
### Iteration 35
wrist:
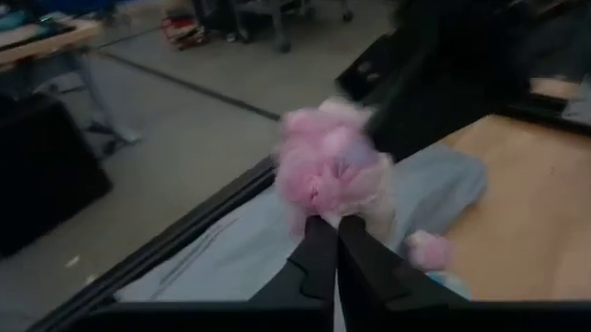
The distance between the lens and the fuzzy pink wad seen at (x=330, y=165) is 11.8 cm.
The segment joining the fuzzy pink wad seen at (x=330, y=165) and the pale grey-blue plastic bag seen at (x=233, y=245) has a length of 30.0 cm.

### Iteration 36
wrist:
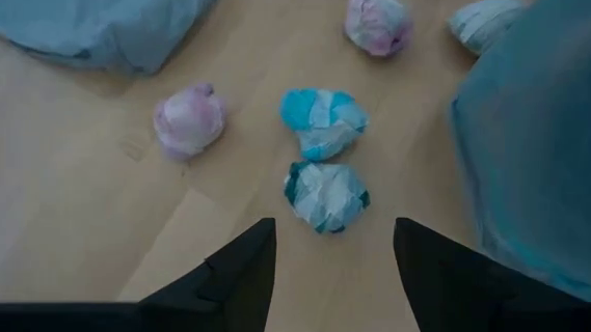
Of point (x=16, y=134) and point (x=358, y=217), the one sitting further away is point (x=16, y=134).

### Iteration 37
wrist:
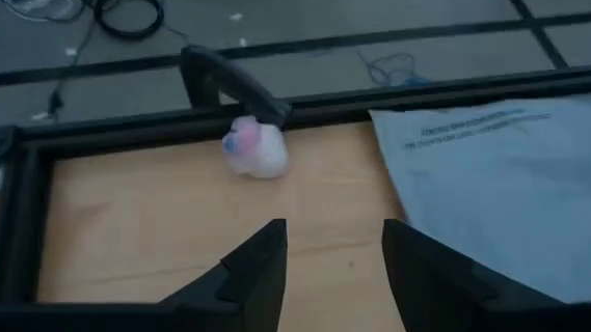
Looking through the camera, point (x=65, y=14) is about 167.3 cm away.
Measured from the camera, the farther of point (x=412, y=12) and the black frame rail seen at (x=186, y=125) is point (x=412, y=12).
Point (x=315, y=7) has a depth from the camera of 175.0 cm.
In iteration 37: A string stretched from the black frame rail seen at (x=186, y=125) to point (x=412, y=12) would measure 180.2 cm.
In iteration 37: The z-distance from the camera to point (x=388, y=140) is 27.4 cm.
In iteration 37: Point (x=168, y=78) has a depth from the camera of 153.4 cm.
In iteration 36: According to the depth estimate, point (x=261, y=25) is 27.4 cm from the camera.
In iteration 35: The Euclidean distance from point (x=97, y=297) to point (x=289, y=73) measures 292.6 cm.
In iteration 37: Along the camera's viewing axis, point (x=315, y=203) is 25.8 cm out.
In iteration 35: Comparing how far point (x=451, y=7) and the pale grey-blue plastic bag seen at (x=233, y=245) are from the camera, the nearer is point (x=451, y=7).
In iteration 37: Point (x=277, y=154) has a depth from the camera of 25.3 cm.
